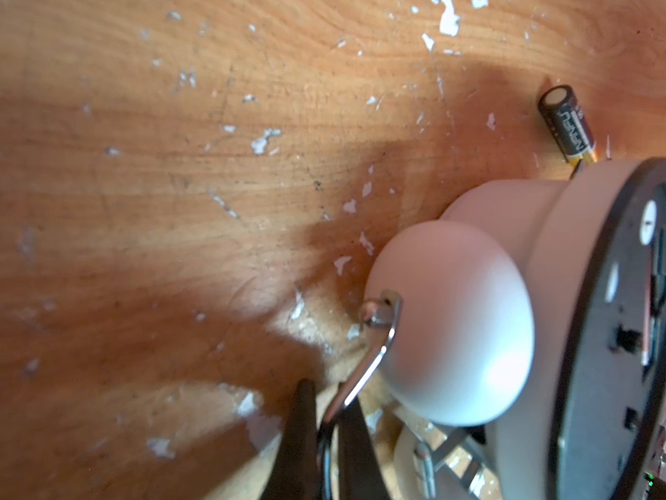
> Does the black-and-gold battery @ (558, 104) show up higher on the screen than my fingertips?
Yes.
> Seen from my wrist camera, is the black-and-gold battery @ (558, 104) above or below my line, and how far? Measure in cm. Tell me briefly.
Around 6.5 centimetres up, I think.
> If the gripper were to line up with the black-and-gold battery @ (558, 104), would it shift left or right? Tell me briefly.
Hmm, right.
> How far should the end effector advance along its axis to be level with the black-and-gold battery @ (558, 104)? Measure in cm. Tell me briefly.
9.3 centimetres in the pointing direction.
